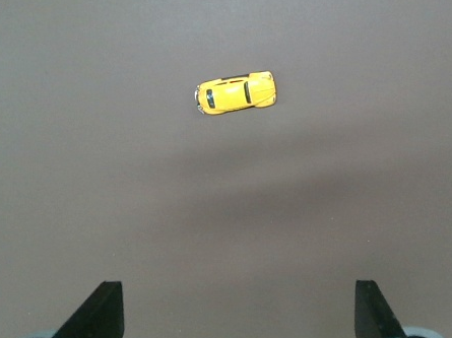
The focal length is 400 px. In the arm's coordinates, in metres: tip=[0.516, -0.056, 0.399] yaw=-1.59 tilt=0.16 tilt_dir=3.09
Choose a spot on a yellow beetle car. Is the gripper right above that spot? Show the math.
Yellow beetle car: pixel (229, 93)
Spot straight below the gripper: (259, 112)
Gap right in the image ≈ -0.039 m
Gap up in the image ≈ 0.031 m
Image right, in the arm's axes = (cos(yaw), sin(yaw)) = (cos(-1.59), sin(-1.59)) = (-0.019, -1.000)
Image up, in the arm's axes = (-sin(yaw), cos(yaw)) = (1.000, -0.019)
Move = gap right × image right + gap up × image up = -0.039 × (-0.019, -1.000) + 0.031 × (1.000, -0.019) = (0.032, 0.038) m
New position = tip + move = (0.516, -0.056) + (0.032, 0.038) = (0.548, -0.018) m
Length of the move = √(0.032² + 0.038²) = 0.050 m
Lined up (within 0.02 m)? 0.050 ≥ 0.02, so no
